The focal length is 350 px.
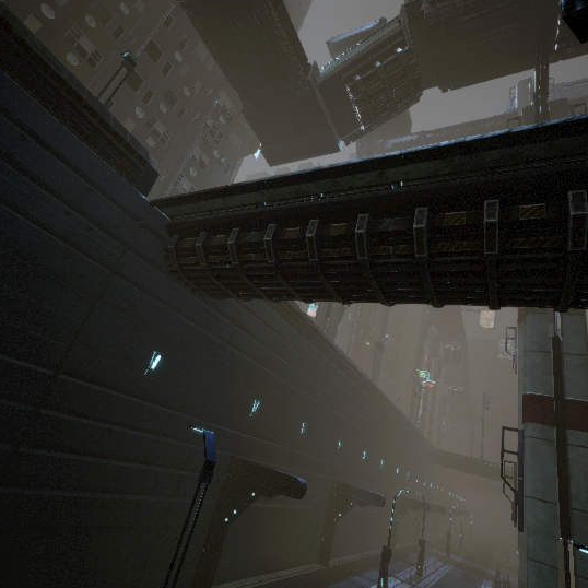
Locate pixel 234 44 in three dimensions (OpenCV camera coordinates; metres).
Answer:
(-3.56, -14.95, 20.69)

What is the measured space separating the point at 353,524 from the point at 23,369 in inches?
1122

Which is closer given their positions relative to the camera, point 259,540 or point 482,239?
point 482,239

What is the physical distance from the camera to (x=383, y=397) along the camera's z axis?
35696 millimetres

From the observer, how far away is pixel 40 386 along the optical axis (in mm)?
9112

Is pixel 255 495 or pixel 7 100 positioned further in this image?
pixel 255 495

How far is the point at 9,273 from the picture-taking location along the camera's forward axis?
28.4ft

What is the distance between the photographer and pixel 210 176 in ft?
90.6

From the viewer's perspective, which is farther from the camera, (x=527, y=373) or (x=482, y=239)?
(x=527, y=373)

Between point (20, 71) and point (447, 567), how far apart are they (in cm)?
4742

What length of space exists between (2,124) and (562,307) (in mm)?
13603

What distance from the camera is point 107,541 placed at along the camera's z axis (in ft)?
36.0

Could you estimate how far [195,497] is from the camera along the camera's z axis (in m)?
7.74

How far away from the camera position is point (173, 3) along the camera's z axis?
937 inches

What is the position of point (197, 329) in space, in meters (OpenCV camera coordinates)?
(-3.79, 1.38, 13.69)

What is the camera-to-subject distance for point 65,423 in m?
9.64

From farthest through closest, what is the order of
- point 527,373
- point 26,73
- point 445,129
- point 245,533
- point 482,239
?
point 445,129 → point 245,533 → point 527,373 → point 26,73 → point 482,239

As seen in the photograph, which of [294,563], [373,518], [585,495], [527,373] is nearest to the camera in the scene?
[585,495]

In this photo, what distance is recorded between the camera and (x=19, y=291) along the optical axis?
29.0ft

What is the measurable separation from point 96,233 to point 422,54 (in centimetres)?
2279

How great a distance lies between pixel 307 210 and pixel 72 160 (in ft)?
22.0

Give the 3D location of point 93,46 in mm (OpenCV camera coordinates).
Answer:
(-12343, -15254, 21218)

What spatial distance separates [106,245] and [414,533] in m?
52.1
